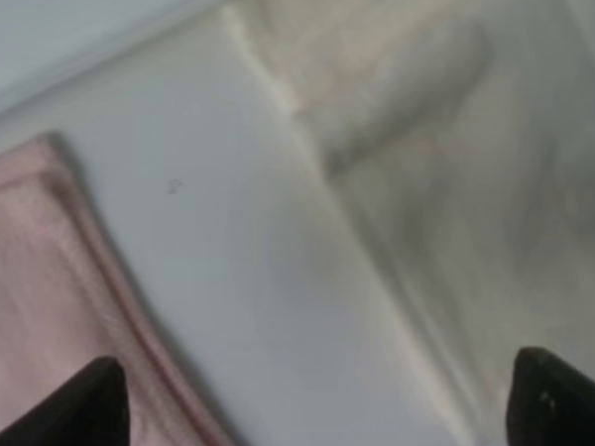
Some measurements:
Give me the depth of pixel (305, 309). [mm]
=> Its depth is about 176 millimeters.
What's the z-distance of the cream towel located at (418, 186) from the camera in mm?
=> Approximately 177 millimeters.
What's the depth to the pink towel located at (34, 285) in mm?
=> Somewhere near 163 millimeters.
